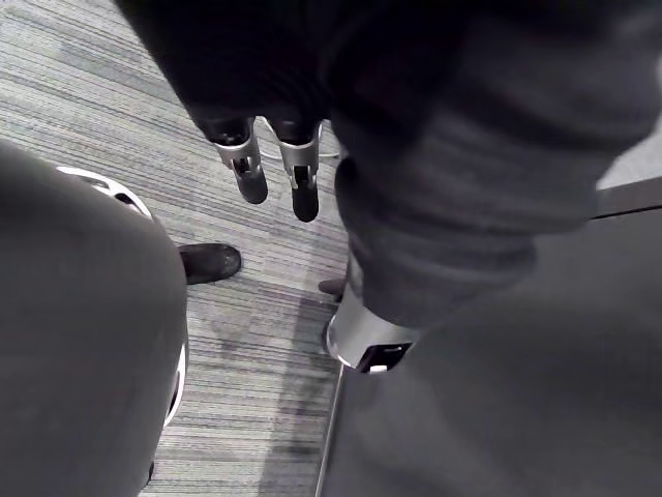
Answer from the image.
Q: Tell me the distance from the viewpoint to the point at [249, 143].
A: 5.6 inches.
Q: Check whether the distance from the camera to the point at [309, 174] exceeds 10 inches.
A: No.
Q: distance from camera to the point at [298, 472]?
A: 24.9 inches.
Q: I'm checking: the point at [42, 51] further than 10 inches from the camera?
A: Yes.
Q: Estimate the distance from the camera to the point at [199, 437].
A: 22.1 inches.
Q: The point at [98, 57] or the point at [40, 310], farther from camera?
A: The point at [98, 57].
